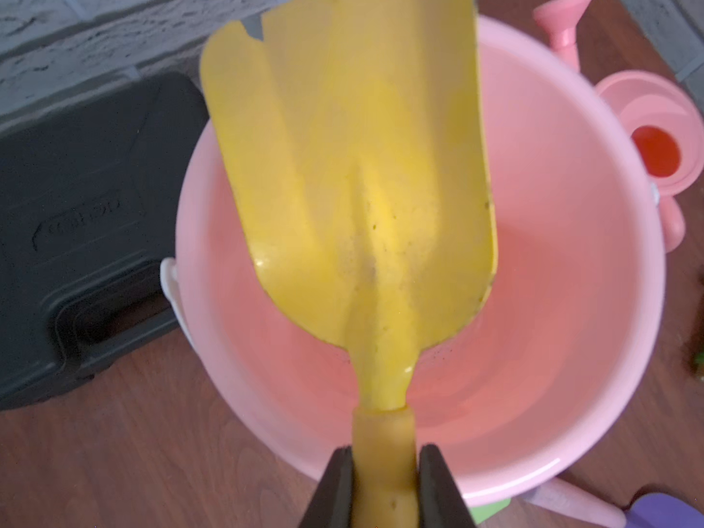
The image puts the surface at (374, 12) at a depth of 8.5 cm.
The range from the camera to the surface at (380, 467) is 7.0 cm.
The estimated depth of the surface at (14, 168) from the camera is 29.6 cm.
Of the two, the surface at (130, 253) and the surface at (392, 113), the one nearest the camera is the surface at (392, 113).
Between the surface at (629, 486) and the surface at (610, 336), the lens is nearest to the surface at (610, 336).
